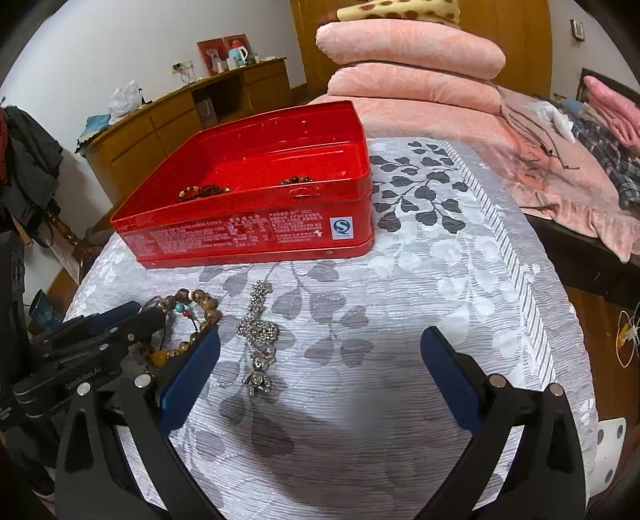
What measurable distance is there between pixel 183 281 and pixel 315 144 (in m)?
0.259

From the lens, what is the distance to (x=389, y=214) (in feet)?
0.695

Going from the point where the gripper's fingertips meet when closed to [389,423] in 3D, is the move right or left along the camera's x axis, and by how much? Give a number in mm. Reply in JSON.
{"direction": "right", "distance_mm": 35}

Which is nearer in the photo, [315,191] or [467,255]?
[315,191]

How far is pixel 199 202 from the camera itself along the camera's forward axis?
15.1 centimetres

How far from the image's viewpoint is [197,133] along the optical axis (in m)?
0.307

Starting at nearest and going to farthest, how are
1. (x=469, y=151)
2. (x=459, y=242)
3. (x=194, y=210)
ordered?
(x=194, y=210) → (x=459, y=242) → (x=469, y=151)

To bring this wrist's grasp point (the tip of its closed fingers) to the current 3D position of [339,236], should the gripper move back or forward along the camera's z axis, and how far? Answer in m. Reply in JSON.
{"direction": "forward", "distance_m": 0.041}

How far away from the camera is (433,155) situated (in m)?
0.279

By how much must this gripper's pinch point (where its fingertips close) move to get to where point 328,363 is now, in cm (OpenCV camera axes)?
(0.3, 2.2, 0.6)

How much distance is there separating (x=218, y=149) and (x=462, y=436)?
0.438 metres

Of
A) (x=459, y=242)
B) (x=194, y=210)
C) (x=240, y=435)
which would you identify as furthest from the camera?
(x=459, y=242)

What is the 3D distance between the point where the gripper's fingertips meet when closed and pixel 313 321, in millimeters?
27

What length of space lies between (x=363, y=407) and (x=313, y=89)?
13.273 ft

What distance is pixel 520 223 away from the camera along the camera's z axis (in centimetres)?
18.0

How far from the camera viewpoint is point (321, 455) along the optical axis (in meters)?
0.099

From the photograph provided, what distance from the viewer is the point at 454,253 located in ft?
0.564

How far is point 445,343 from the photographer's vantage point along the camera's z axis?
87 mm

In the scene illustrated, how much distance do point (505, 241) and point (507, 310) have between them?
7.1 centimetres

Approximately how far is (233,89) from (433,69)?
1859mm

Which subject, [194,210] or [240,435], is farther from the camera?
[194,210]

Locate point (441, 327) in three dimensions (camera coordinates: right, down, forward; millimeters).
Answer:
(75, 40, 137)

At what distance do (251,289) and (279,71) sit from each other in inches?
107.57

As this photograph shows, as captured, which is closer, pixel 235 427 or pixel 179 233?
pixel 235 427

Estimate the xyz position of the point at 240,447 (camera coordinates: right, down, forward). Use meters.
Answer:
(-0.046, 0.105, 0.105)

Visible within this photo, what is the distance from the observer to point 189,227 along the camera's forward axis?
16.9 cm

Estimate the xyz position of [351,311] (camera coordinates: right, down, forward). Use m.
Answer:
(0.019, 0.031, 0.156)
